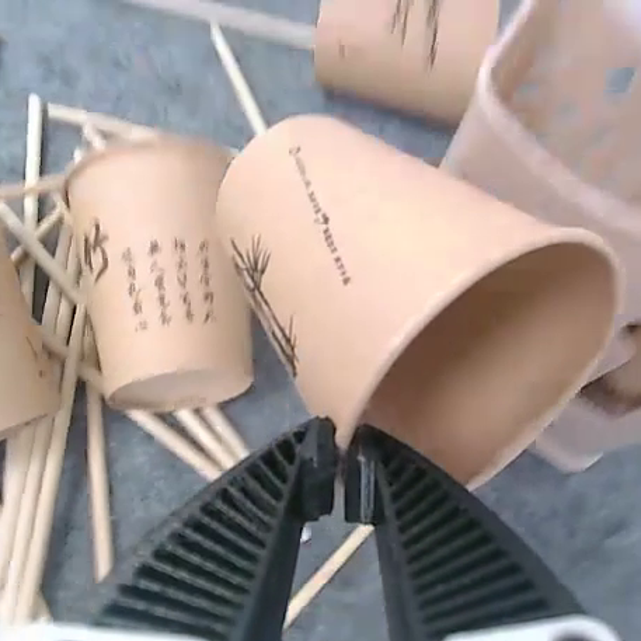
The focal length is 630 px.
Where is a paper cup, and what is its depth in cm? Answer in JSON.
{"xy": [455, 354], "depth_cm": 19.4}
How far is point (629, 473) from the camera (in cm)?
32.4
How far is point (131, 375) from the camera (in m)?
0.224
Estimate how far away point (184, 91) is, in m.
0.334
